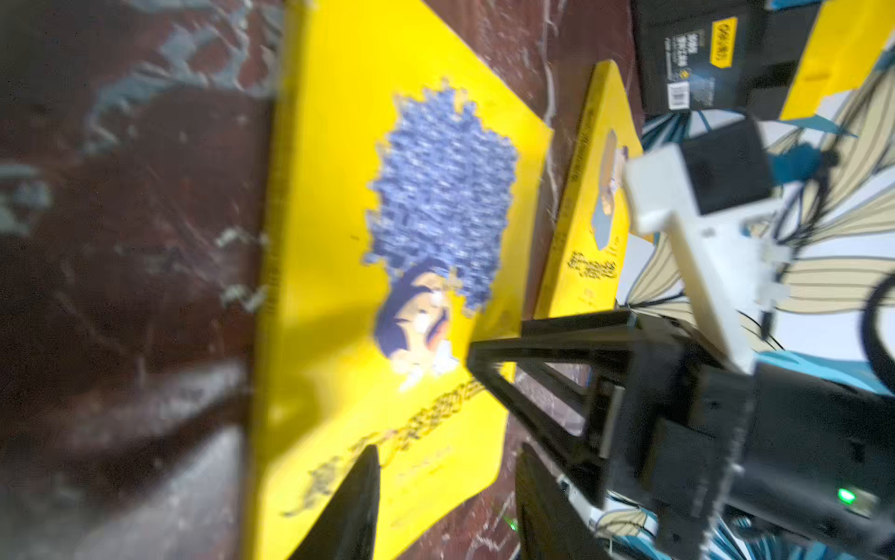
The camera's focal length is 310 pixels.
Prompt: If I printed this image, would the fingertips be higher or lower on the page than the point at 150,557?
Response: Higher

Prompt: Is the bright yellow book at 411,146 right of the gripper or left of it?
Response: Left

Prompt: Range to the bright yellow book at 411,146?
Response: 12 cm

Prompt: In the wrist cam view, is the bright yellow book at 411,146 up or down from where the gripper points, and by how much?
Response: Up by 8 cm

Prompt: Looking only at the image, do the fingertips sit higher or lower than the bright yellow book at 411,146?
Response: Lower

